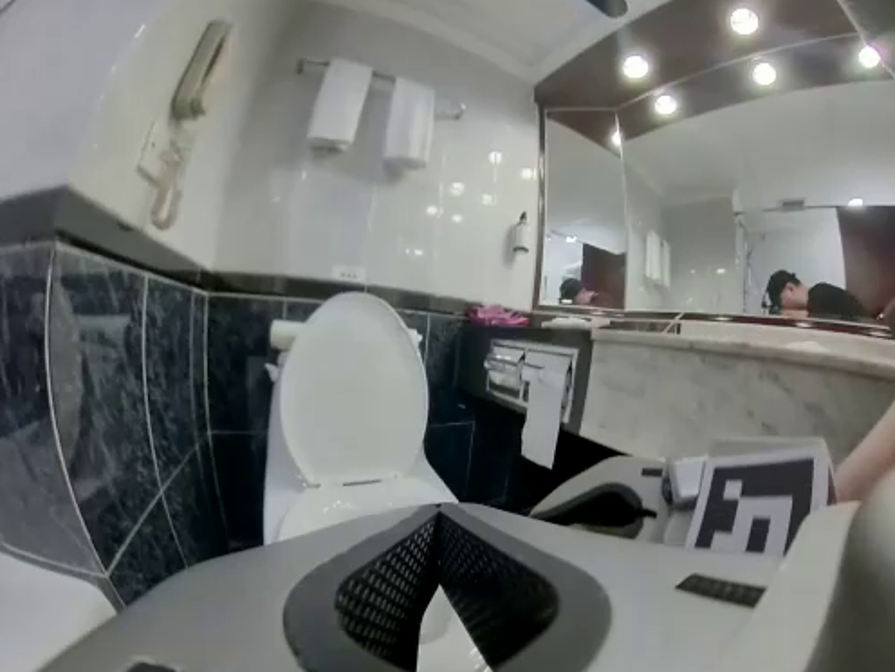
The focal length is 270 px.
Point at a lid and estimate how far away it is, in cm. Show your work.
Pixel: (354, 385)
Endpoints: (281, 393), (425, 383)
Size in pixels = sqrt((425 - 281)^2 + (393 - 383)^2) = 144 px
True size: about 34.6 cm
Depth = focal length * true size / size in pixels = 270 * 34.6 / 144 = 64.9 cm
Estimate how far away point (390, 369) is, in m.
0.678
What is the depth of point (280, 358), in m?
0.645
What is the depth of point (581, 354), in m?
0.545
